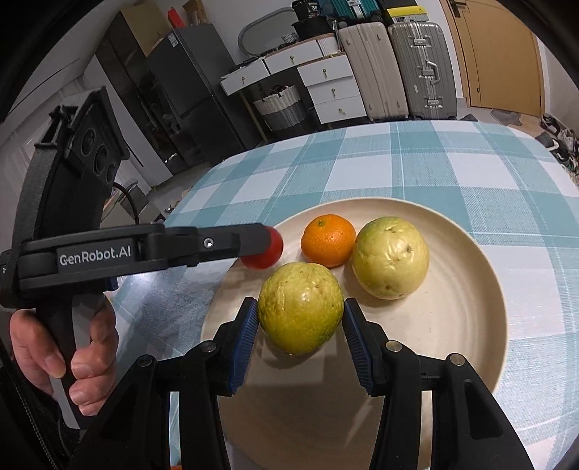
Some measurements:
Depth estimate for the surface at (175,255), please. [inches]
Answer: Around 3.1 in.
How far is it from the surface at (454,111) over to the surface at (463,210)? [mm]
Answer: Around 1443 mm.
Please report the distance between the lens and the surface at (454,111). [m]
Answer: Around 0.955 m.
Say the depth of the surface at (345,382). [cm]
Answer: Around 11.4 cm.
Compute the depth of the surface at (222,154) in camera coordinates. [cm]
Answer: Around 187.7 cm.
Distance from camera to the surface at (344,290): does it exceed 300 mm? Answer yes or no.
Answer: No.
